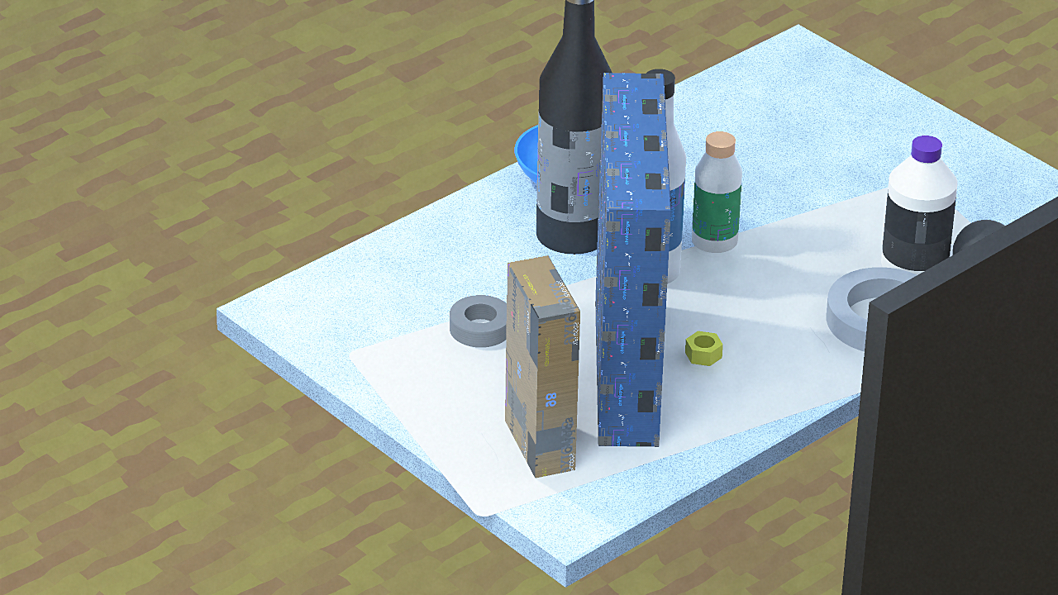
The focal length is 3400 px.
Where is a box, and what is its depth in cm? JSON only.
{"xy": [631, 259], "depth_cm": 308.9}
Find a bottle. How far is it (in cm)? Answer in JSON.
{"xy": [919, 209], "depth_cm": 338.6}
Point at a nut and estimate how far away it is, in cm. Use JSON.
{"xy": [703, 348], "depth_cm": 331.6}
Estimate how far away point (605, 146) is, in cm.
313.7
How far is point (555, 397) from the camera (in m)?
3.128
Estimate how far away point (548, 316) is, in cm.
306.9
